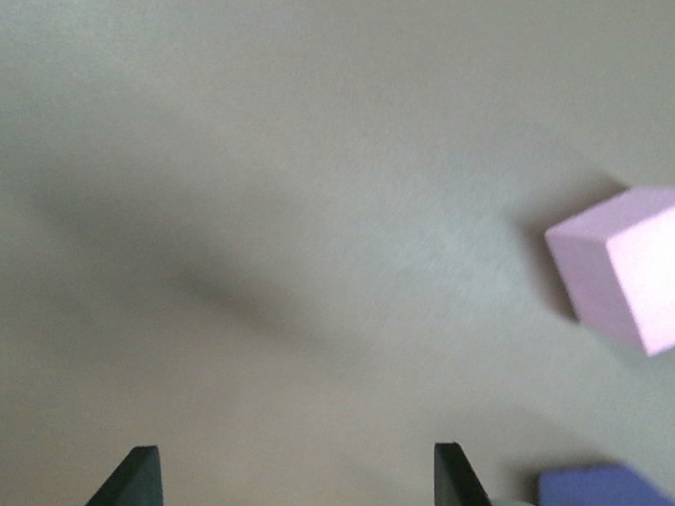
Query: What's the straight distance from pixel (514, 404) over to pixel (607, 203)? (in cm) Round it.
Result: I'd say 13 centimetres.
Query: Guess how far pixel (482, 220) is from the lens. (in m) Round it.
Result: Pixel (482, 220) sits about 0.29 metres away.
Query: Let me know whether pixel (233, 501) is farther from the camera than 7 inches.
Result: Yes.
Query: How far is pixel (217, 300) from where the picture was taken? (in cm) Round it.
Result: I'd say 29 centimetres.
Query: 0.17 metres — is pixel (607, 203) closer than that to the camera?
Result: No.
